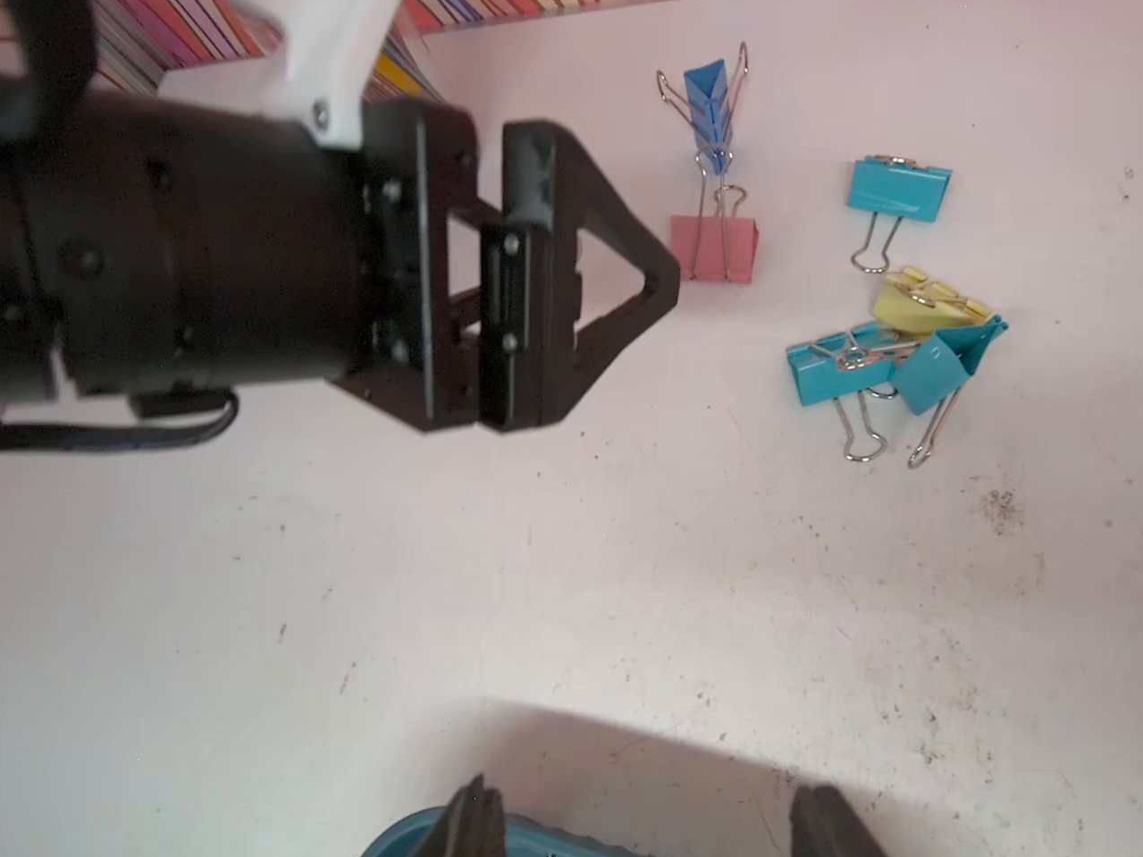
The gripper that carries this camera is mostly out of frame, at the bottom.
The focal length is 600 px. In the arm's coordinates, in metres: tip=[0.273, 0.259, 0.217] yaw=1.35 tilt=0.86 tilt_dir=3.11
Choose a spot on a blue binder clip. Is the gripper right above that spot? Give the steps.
Blue binder clip: pixel (898, 189)
Going straight down, the gripper lands at: (755, 766)
Offset right in the picture: about 0.096 m
Offset up in the picture: about 0.285 m
Picture right, in the arm's axes = (cos(yaw), sin(yaw)) = (cos(1.35), sin(1.35)) = (0.219, 0.976)
Picture up, in the arm's axes = (-sin(yaw), cos(yaw)) = (-0.976, 0.219)
Move = offset right * picture right + offset up * picture up = 0.096 * (0.219, 0.976) + 0.285 * (-0.976, 0.219) = (-0.257, 0.156) m
Target = tip + move = (0.273, 0.259) + (-0.257, 0.156) = (0.016, 0.415) m
Distance to move = sqrt((-0.257)^2 + 0.156^2) = 0.301 m
Lined up (within 0.02 m)? 0.301 >= 0.02, so no
